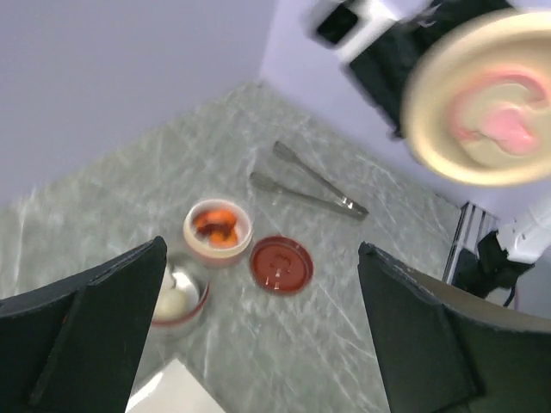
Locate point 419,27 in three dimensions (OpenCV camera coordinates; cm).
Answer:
(12.5, -15.6, 28.6)

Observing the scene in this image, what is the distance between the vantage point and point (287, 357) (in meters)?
0.52

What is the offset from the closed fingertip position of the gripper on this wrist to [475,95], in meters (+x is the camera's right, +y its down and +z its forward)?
(0.130, -0.088, 0.057)

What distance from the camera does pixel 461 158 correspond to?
0.24 meters

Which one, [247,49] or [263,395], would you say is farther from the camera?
[247,49]

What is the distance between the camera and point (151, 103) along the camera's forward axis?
2.335 feet

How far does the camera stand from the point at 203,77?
2.671 feet

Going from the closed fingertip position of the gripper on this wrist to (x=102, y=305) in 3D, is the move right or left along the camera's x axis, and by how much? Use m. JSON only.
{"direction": "left", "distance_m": 0.043}

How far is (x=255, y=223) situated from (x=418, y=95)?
0.48m

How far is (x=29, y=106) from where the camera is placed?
496 millimetres

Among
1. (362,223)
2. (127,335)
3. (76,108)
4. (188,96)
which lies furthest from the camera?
(188,96)

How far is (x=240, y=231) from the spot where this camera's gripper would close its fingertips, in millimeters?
458

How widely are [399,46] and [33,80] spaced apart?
494mm

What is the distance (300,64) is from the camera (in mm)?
947

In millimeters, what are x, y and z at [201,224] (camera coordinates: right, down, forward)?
(-128, 27, 588)

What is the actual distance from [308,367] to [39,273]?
431 millimetres

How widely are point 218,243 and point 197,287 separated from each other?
0.09 m

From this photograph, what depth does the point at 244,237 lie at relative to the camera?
1.944ft

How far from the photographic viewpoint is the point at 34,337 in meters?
0.07

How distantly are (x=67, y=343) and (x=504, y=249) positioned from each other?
683 millimetres

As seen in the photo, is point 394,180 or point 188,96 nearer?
point 188,96

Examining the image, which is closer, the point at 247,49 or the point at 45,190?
the point at 45,190

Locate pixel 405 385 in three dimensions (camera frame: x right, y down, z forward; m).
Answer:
(0.037, 0.050, 0.095)

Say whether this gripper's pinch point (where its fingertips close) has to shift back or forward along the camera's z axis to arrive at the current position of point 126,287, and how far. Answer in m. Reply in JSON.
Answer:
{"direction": "back", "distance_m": 0.038}

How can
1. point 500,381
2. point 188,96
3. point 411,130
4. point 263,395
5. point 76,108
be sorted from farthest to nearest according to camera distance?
point 188,96 → point 76,108 → point 263,395 → point 411,130 → point 500,381

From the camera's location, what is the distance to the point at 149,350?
47.2 centimetres

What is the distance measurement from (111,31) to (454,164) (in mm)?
552
